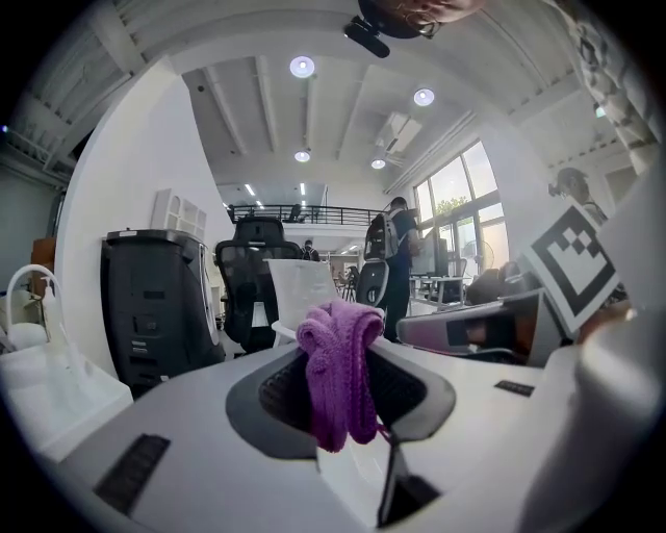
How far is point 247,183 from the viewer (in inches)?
206.19

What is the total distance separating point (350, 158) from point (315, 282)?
6351mm

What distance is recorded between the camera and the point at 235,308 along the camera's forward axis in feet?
2.87

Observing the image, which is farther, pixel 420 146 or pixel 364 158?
pixel 364 158

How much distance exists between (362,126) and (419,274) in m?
5.26

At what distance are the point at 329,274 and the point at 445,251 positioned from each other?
1.42 metres

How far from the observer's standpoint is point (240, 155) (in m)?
4.72

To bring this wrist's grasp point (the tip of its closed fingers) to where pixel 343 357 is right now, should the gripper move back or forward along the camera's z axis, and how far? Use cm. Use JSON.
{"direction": "back", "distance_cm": 2.5}

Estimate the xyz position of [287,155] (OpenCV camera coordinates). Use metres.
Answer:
(-1.878, -4.303, 5.324)

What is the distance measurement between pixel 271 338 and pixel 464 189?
17.894ft

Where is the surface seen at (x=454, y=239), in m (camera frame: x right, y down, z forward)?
(3.575, -0.749, 4.056)

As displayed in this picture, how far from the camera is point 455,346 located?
0.314ft

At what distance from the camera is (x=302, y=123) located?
13.495 ft

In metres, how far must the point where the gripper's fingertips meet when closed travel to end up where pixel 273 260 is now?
0.76

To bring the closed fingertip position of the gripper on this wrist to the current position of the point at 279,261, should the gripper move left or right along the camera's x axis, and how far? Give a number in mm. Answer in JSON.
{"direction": "left", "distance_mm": 310}

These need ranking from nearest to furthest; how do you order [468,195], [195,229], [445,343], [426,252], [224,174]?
[445,343] → [426,252] → [195,229] → [468,195] → [224,174]

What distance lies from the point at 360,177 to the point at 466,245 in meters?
4.67

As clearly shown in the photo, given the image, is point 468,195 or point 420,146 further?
point 420,146

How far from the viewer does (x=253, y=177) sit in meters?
5.21

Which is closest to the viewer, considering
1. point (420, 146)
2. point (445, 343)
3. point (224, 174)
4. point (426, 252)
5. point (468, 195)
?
point (445, 343)

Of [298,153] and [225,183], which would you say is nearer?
[298,153]

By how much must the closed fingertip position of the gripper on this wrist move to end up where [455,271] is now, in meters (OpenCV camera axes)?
(1.838, 0.046, 1.974)

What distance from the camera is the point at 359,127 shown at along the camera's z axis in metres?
4.19

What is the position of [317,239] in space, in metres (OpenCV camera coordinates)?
(-0.690, -0.978, 6.102)

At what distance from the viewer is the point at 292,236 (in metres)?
5.67

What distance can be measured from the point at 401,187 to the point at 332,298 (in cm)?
642.0

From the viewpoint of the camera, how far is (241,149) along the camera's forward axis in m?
4.35
